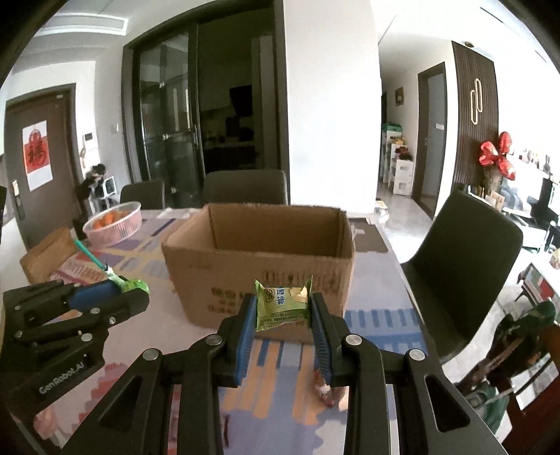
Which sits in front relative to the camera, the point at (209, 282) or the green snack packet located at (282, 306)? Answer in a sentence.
The green snack packet located at (282, 306) sits closer.
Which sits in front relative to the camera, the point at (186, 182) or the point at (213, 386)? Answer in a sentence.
The point at (213, 386) sits closer.
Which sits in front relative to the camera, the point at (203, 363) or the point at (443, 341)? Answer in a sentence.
The point at (203, 363) sits closer.
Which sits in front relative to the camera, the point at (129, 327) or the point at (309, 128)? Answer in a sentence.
The point at (129, 327) sits closer.
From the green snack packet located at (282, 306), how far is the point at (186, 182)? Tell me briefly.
Around 190.0 cm, point to point.
